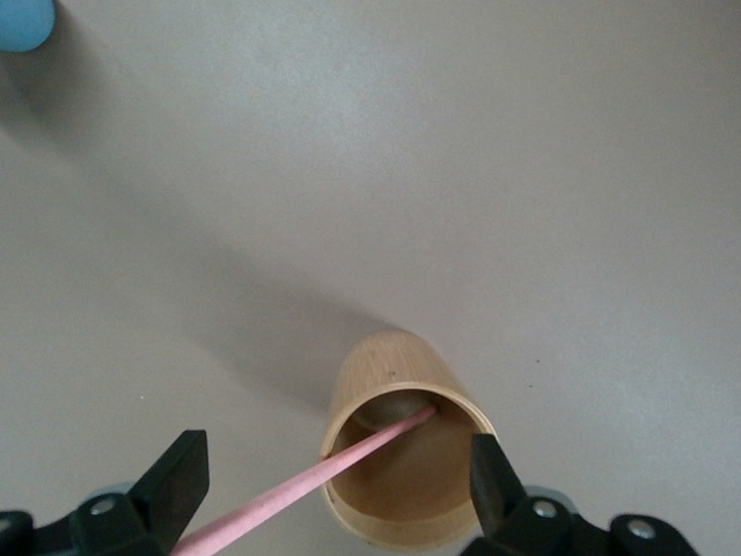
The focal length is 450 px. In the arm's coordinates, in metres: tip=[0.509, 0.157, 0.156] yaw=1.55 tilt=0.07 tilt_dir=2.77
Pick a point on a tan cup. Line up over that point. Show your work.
Tan cup: pixel (402, 498)
Going straight down, the gripper lands at: (346, 409)
Error right in the image ≈ 0.027 m
Error up in the image ≈ -0.059 m
Image right, in the arm's axes = (cos(yaw), sin(yaw)) = (cos(1.55), sin(1.55)) = (0.021, 1.000)
Image up, in the arm's axes = (-sin(yaw), cos(yaw)) = (-1.000, 0.021)
Move = error right × image right + error up × image up = 0.027 × (0.021, 1.000) + (-0.059) × (-1.000, 0.021) = (0.060, 0.026) m
Goal = tip + move = (0.509, 0.157) + (0.060, 0.026) = (0.569, 0.183) m
Length of the move = √(0.060² + 0.026²) = 0.065 m
Lined up to begin with (within 0.02 m)? 0.065 ≥ 0.02, so no
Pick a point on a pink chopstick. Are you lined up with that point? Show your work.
Pink chopstick: pixel (222, 532)
Going straight down, the gripper lands at: (346, 409)
Error right in the image ≈ -0.031 m
Error up in the image ≈ -0.004 m
Image right, in the arm's axes = (cos(yaw), sin(yaw)) = (cos(1.55), sin(1.55)) = (0.021, 1.000)
Image up, in the arm's axes = (-sin(yaw), cos(yaw)) = (-1.000, 0.021)
Move = error right × image right + error up × image up = -0.031 × (0.021, 1.000) + (-0.004) × (-1.000, 0.021) = (0.003, -0.031) m
Goal = tip + move = (0.509, 0.157) + (0.003, -0.031) = (0.512, 0.126) m
Length of the move = √(0.003² + (-0.031)²) = 0.031 m
Lined up (within 0.02 m)? 0.031 ≥ 0.02, so no
